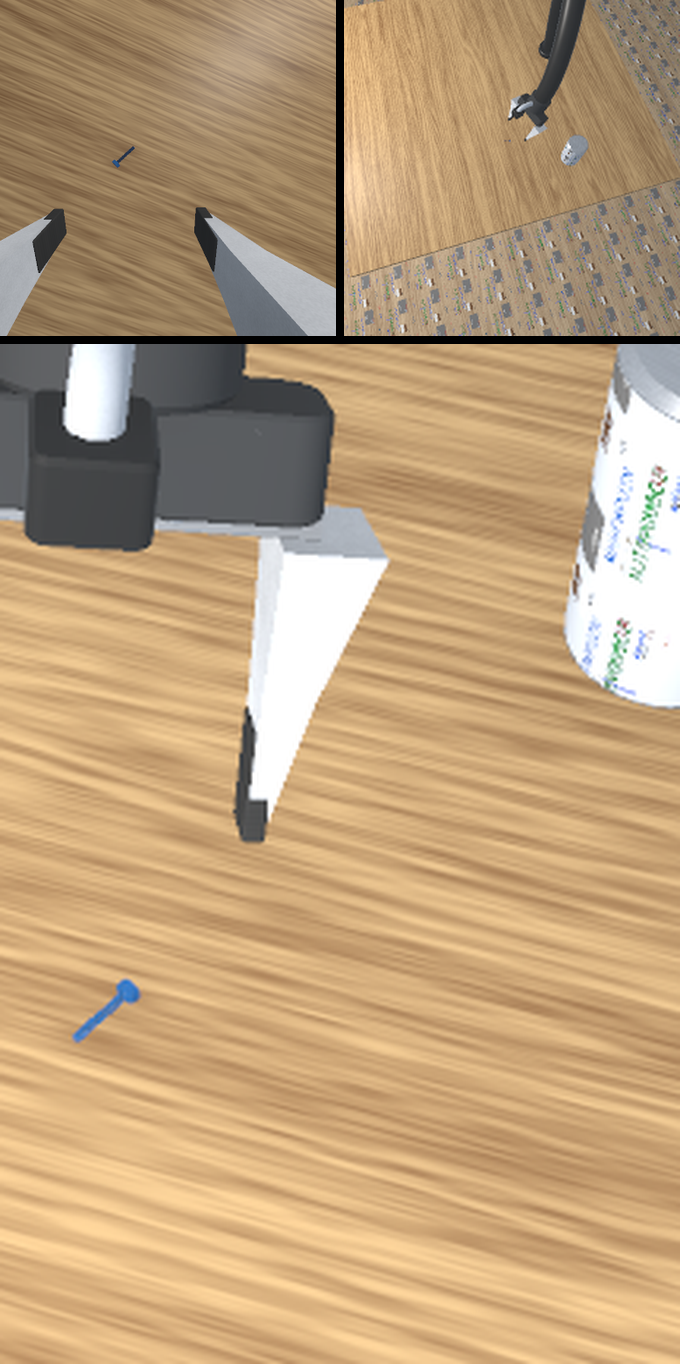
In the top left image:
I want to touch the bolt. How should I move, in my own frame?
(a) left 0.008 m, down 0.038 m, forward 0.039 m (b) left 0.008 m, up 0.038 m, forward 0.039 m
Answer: (b) left 0.008 m, up 0.038 m, forward 0.039 m
